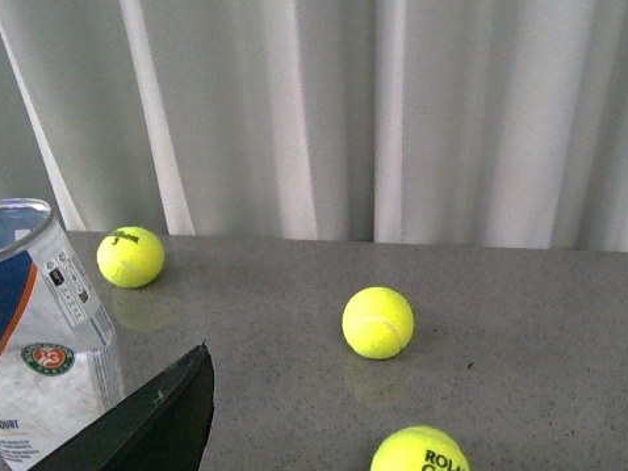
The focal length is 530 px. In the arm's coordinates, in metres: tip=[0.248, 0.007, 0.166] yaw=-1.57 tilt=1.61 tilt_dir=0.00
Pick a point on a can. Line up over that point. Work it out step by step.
Can: at (32, 333)
Going straight down, the gripper lands: below the picture
Gap right in the picture: about -0.179 m
Gap up in the picture: about 0.125 m
Picture right, in the arm's axes = (cos(yaw), sin(yaw)) = (cos(-1.57), sin(-1.57)) = (0.001, -1.000)
Picture up, in the arm's axes = (-sin(yaw), cos(yaw)) = (1.000, 0.001)
Move = gap right * picture right + gap up * picture up = -0.179 * (0.001, -1.000) + 0.125 * (1.000, 0.001) = (0.125, 0.179) m
Goal = tip + move = (0.248, 0.007) + (0.125, 0.179) = (0.373, 0.186) m
Distance to move = sqrt(0.125^2 + 0.179^2) = 0.218 m
Lined up before moving (within 0.02 m)? 0.218 >= 0.02, so no
